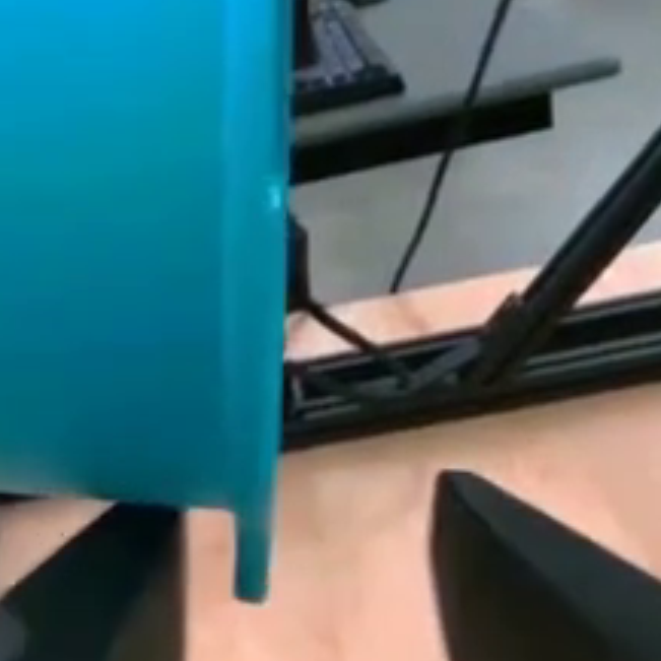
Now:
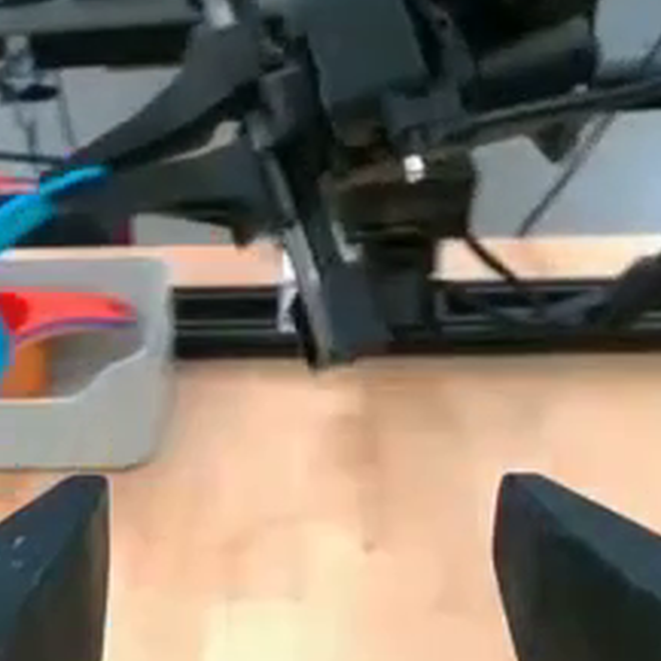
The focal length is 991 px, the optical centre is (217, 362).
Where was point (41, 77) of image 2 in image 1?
out of view
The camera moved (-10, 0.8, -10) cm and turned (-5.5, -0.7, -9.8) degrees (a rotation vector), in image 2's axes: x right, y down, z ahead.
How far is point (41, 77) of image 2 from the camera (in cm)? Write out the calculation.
In image 1: out of view, so can't triangulate
Depth by eye ≈ 107.3 cm
